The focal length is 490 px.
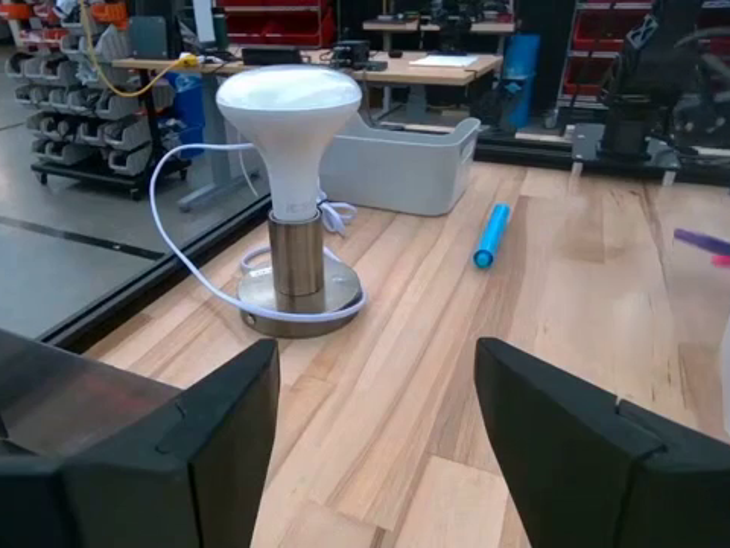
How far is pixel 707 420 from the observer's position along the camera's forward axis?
29.7 centimetres

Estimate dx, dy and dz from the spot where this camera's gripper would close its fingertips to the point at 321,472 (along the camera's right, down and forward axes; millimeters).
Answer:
(-27, 85, 150)

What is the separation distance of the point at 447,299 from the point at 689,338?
17.5 centimetres

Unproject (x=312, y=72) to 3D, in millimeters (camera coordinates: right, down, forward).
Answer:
(-35, -133, 324)

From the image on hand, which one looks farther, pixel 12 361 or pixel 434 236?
pixel 434 236

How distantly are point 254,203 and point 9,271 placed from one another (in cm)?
225.4

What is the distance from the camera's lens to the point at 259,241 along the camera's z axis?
0.51m

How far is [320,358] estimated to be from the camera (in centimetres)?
34.3

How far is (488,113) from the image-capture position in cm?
293.8

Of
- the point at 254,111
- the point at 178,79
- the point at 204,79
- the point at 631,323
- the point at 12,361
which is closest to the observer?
the point at 12,361

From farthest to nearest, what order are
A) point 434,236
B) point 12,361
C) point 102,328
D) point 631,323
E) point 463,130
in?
point 463,130, point 434,236, point 631,323, point 102,328, point 12,361

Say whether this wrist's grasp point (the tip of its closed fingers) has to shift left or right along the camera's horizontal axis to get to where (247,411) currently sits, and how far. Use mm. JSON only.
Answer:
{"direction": "left", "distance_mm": 23}

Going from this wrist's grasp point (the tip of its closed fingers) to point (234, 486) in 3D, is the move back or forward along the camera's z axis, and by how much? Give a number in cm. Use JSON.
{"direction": "back", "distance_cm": 3.8}

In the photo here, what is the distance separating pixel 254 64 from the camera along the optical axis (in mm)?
2225

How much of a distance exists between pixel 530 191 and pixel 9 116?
5.35 m

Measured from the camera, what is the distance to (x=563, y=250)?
0.49 metres

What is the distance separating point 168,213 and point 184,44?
0.91m

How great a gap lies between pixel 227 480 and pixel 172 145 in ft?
11.80

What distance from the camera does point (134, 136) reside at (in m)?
2.93

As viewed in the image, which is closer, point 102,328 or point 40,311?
point 102,328

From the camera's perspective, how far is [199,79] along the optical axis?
3319 mm

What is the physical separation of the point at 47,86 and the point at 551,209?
3.31 metres

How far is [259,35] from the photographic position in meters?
5.10

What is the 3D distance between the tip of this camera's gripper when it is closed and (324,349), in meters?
0.25

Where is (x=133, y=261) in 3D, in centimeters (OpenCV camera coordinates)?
(-111.7, -6.2, 230.3)

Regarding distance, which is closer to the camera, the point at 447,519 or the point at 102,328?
the point at 447,519

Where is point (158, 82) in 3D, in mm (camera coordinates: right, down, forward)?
(-1267, -1172, 2951)
